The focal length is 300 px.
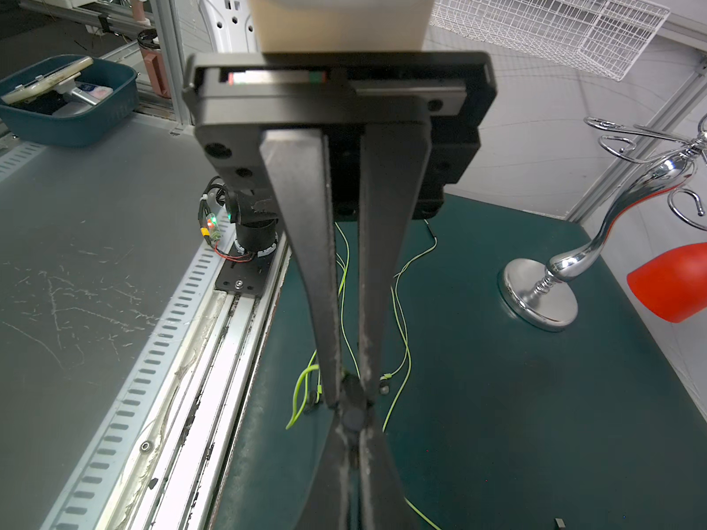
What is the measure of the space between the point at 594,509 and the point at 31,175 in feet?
3.229

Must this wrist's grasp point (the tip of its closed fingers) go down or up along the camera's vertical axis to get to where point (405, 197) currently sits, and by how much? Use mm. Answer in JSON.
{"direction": "up", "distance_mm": 70}

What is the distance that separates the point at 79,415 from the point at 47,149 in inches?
20.21

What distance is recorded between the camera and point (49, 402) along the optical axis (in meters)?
0.315

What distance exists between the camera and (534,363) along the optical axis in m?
0.523

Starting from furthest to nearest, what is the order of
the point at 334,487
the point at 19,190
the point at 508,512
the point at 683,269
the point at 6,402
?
1. the point at 19,190
2. the point at 683,269
3. the point at 508,512
4. the point at 6,402
5. the point at 334,487

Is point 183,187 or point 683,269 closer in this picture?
point 683,269

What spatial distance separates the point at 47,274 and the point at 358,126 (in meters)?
0.527

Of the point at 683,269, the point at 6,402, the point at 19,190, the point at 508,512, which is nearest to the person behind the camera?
the point at 6,402

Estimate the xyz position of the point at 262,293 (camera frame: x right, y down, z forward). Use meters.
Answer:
(-0.141, 0.040, 0.458)

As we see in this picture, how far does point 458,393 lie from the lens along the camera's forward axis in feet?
1.477

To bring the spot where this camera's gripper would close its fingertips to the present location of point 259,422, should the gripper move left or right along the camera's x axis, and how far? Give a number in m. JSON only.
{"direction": "left", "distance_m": 0.112}

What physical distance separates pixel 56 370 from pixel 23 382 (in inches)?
1.05

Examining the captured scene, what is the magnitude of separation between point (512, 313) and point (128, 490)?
2.024 ft

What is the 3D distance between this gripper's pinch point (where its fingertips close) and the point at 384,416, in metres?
0.338

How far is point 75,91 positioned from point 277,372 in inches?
28.09

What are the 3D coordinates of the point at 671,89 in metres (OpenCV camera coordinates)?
(0.654, -0.337, 0.620)

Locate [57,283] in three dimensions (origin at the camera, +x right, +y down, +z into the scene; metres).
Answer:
(-0.407, 0.023, 0.397)

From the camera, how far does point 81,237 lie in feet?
1.476

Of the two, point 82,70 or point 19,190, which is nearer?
point 19,190

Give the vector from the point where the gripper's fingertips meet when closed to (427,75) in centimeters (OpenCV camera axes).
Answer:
(2.7, -11.0, 0.6)

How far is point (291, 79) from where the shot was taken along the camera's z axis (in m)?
0.099

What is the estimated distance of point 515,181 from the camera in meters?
0.767

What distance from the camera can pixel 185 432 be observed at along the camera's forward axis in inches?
13.06

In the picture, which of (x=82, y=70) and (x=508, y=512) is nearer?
(x=508, y=512)

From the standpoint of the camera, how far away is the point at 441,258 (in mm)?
635

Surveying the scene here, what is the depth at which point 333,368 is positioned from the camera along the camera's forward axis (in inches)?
3.86
